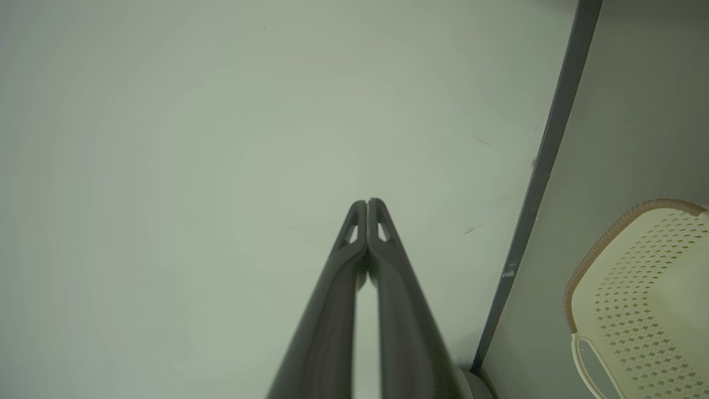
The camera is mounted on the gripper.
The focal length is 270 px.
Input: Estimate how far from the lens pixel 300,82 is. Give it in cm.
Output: Around 47.9 centimetres
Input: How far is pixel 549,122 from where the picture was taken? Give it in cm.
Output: Around 57.1 centimetres
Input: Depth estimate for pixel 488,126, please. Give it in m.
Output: Around 0.565 metres
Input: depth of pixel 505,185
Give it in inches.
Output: Around 25.8 inches
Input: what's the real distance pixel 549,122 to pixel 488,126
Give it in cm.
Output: Around 13.6 centimetres
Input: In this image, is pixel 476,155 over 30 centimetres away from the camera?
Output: Yep
